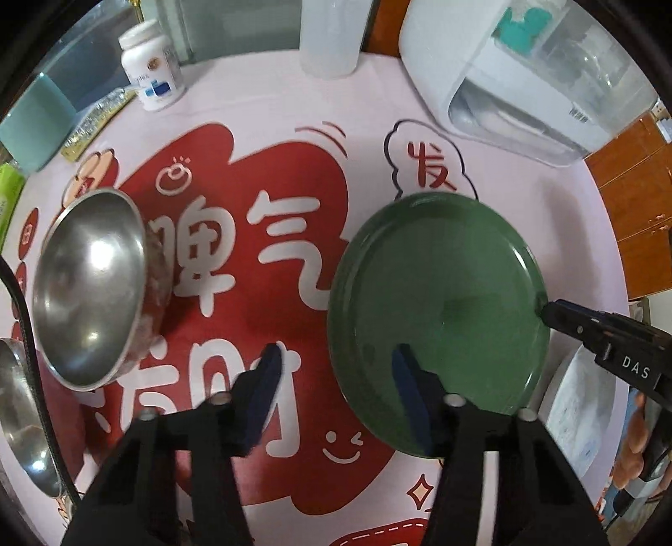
Q1. How far is the spot at (460,150) from the spot at (411,410)?
Options: 113 mm | 57 mm | 224 mm
A1. 224 mm

Q2. Which of the spot at (411,410) and the spot at (423,154) is the camera farther from?
Options: the spot at (423,154) | the spot at (411,410)
A2. the spot at (423,154)

Q3. Distance of the spot at (138,333) from the lens?
Options: 90 mm | 49 mm
A3. 90 mm

Q4. How far off is the spot at (276,167) from whoever took this picture?
Options: 171 mm | 83 mm | 351 mm
A4. 171 mm

